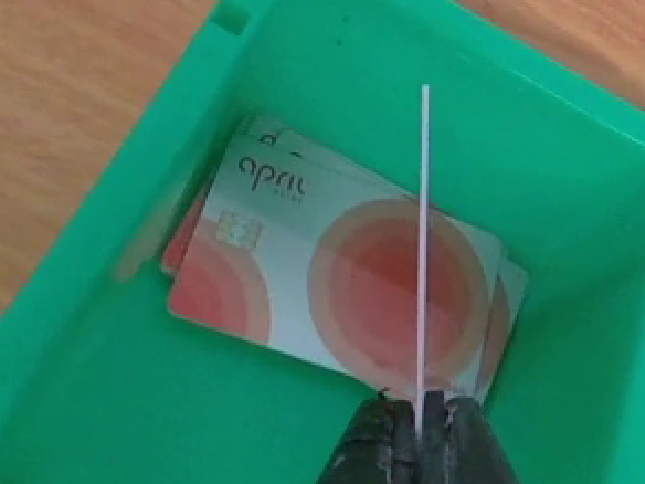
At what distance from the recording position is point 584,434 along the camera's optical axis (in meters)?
0.182

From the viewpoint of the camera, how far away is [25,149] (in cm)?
23.7

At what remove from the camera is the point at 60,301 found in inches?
5.94

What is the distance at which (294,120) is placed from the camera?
0.246m

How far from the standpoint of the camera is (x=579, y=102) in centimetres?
19.5

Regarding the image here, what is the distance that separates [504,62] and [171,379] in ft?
0.372

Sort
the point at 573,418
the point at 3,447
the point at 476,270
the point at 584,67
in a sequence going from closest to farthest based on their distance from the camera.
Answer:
the point at 3,447 → the point at 573,418 → the point at 476,270 → the point at 584,67

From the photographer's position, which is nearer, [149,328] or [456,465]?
[456,465]

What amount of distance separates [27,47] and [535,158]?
0.144 meters

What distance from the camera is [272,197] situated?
0.241 metres

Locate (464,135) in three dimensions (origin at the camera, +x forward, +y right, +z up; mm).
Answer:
(220, 37, 27)

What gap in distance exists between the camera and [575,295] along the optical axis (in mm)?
220

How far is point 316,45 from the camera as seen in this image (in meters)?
0.213

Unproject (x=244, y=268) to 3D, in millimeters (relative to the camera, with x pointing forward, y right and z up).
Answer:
(232, -20, -6)

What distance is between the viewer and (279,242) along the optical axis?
23.7 cm

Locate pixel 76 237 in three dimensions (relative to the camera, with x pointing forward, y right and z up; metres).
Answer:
(0.155, -0.042, 0.001)

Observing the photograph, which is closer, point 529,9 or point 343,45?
point 343,45

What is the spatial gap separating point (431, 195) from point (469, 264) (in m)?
0.023

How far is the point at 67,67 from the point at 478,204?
122 millimetres

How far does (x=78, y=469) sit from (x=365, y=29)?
122mm

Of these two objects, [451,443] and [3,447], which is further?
[3,447]

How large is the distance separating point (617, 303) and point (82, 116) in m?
0.151

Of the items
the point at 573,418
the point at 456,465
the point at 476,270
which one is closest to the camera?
the point at 456,465
